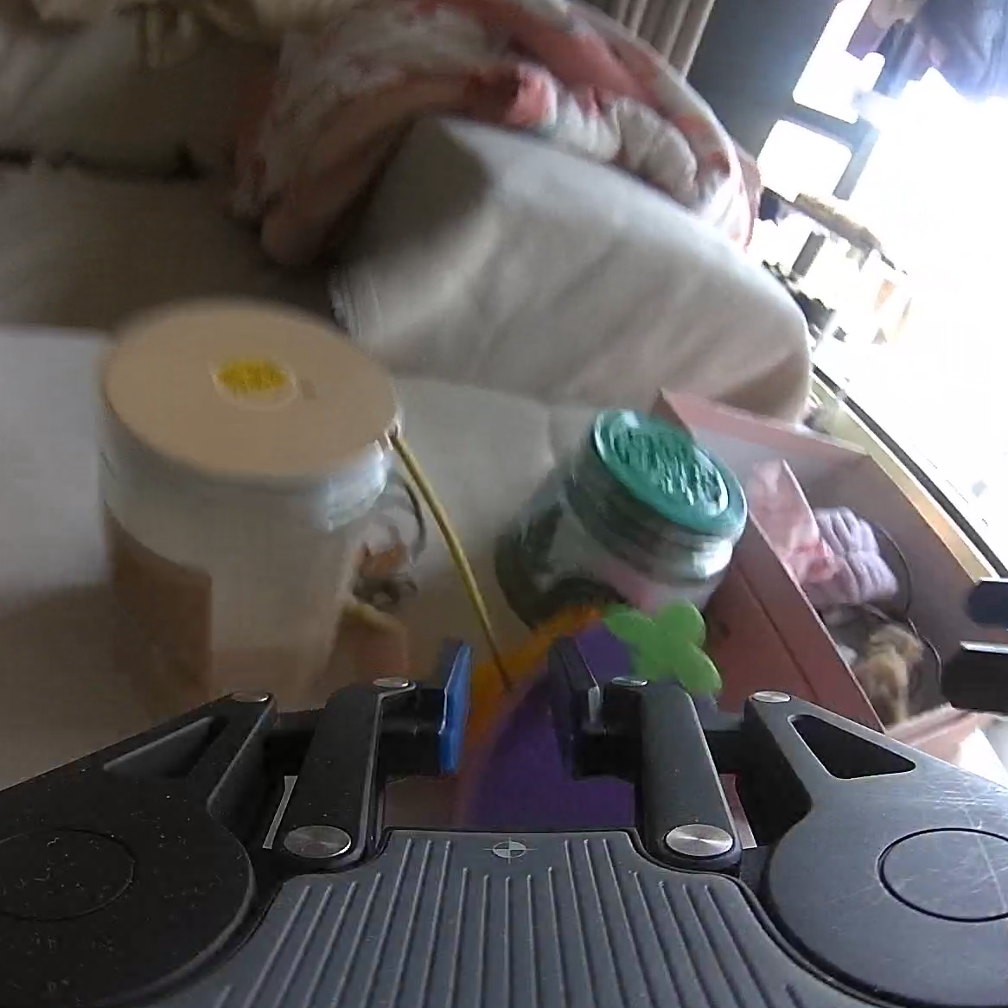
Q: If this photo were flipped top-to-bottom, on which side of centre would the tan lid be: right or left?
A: Left
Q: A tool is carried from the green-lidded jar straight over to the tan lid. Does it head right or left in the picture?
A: Left
